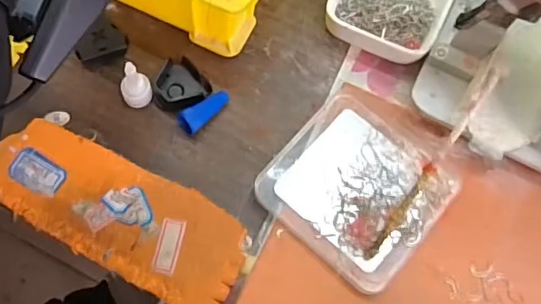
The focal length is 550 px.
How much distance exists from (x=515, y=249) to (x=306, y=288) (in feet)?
0.472

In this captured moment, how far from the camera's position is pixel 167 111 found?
1.318 feet

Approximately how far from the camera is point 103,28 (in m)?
0.397

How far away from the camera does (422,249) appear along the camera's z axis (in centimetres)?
38.1

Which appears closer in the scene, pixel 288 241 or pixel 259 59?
pixel 288 241

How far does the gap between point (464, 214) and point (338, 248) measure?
90 mm

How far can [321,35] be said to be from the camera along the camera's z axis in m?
0.433

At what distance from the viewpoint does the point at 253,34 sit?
1.399 ft

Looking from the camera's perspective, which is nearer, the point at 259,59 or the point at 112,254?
the point at 112,254

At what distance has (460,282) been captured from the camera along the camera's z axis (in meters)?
0.379

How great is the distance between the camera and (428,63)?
405 mm

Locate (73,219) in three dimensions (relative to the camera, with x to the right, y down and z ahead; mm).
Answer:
(-132, 45, 363)

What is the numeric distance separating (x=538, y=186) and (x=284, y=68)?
0.195 meters

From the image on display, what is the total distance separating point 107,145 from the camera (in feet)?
1.281

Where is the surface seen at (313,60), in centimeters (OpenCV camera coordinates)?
(3.3, -7.1, 42.6)

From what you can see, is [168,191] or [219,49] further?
[219,49]

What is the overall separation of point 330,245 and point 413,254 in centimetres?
5.4

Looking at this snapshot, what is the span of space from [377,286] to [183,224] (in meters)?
0.130

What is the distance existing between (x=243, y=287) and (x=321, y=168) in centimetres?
9.7

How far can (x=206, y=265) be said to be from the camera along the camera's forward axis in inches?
14.08

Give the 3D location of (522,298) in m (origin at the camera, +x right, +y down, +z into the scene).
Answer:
(0.161, 0.093, 0.379)
